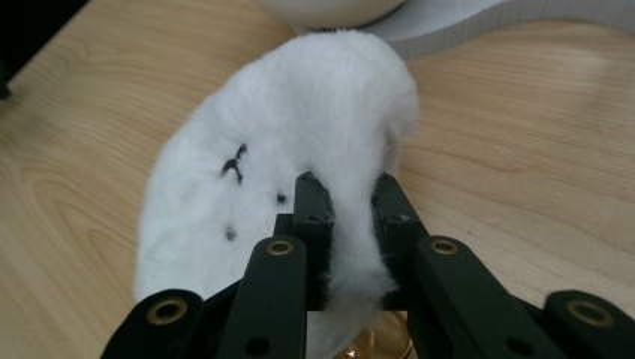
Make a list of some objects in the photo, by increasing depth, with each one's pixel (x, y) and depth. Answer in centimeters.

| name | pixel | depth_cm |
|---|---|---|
| gold metal ring | [590, 313] | 6.5 |
| gold metal ring | [168, 310] | 7.0 |
| gold metal ring | [277, 247] | 8.9 |
| gold metal ring | [447, 247] | 9.0 |

